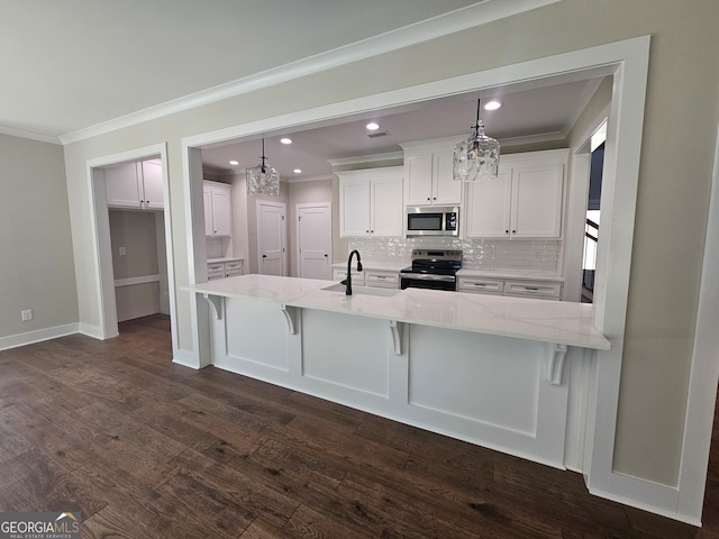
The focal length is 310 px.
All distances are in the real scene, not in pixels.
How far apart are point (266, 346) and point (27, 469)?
1557mm

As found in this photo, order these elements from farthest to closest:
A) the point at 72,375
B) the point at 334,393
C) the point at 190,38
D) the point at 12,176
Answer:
the point at 12,176, the point at 72,375, the point at 334,393, the point at 190,38

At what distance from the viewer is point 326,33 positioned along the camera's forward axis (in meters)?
1.88

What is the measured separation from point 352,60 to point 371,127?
54.0 inches

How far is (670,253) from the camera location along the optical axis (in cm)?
143

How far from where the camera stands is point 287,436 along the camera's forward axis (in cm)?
207

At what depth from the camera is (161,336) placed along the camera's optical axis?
4.11m

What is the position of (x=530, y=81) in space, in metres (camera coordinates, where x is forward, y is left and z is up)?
(1.64, -0.91, 1.00)

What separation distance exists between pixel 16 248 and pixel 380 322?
4.51 m

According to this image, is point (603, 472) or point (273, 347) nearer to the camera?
point (603, 472)

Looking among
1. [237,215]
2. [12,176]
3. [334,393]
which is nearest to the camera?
[334,393]

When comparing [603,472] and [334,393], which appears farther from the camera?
[334,393]

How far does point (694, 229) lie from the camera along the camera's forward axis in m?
1.39

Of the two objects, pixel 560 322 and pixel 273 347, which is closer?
pixel 560 322

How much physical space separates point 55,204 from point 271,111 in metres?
3.60

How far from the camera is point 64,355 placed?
11.3 feet

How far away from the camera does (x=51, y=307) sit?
3996 mm

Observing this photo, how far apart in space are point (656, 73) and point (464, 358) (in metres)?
1.73

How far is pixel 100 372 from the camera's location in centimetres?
303

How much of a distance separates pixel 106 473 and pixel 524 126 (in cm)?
460

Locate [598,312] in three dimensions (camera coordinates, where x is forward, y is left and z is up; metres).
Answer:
(1.64, -1.28, -0.23)

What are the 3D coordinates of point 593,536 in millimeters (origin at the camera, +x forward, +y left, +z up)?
(1384, -1057, -1204)

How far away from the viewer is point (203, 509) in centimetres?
153
